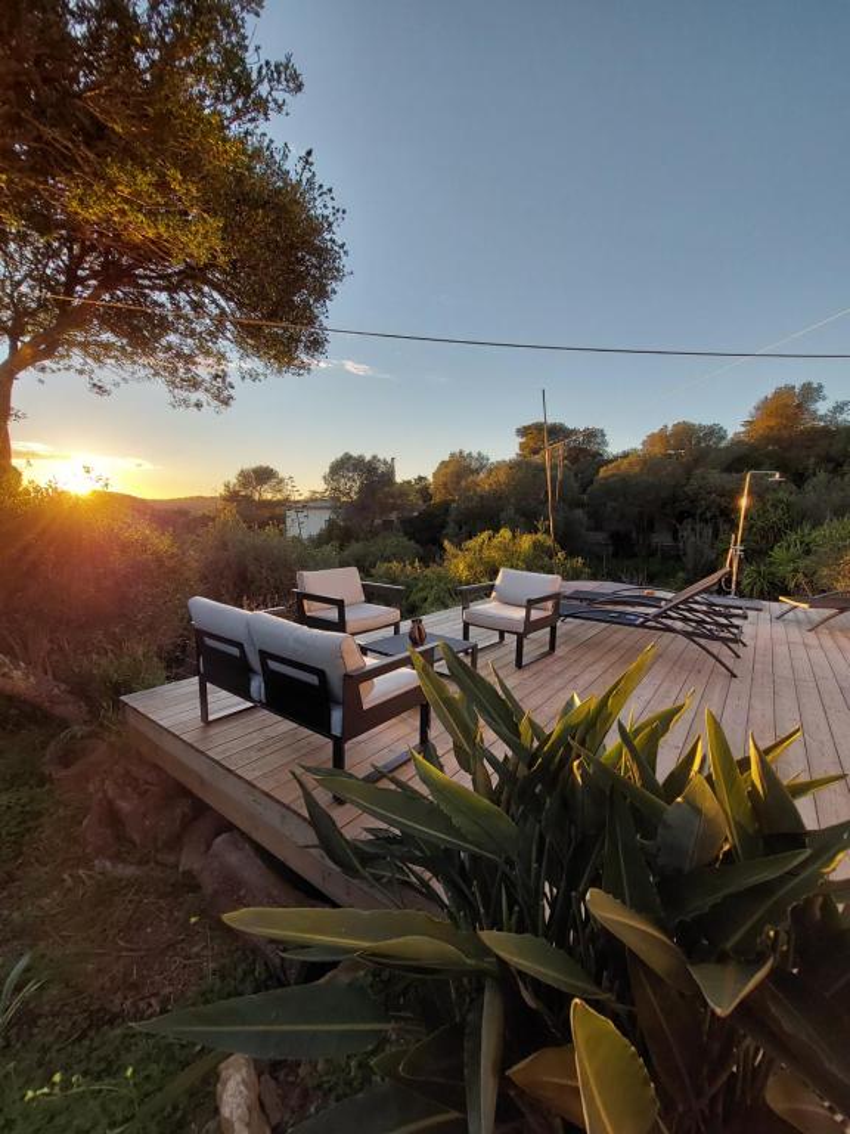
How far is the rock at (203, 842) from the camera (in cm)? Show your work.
Edge pixels: (217, 814), (179, 871)
Physical span ≈ 40.4 cm
Apparent span = √((217 - 179)² + (871 - 814)²) = 69 px
Focal length ≈ 440 px
Depth = focal length × physical span / apparent span = 440 × 40.4 / 69 = 257.6 cm
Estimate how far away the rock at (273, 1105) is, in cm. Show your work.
Edge pixels: (265, 1073), (279, 1131)
Physical span ≈ 19.5 cm
Apparent span = √((279 - 265)² + (1131 - 1073)²) = 60 px
Depth = focal length × physical span / apparent span = 440 × 19.5 / 60 = 143.0 cm
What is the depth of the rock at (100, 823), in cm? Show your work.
Edge pixels: (100, 795), (108, 858)
Physical span ≈ 38.0 cm
Apparent span = √((108 - 100)² + (858 - 795)²) = 64 px
Depth = focal length × physical span / apparent span = 440 × 38.0 / 64 = 261.2 cm
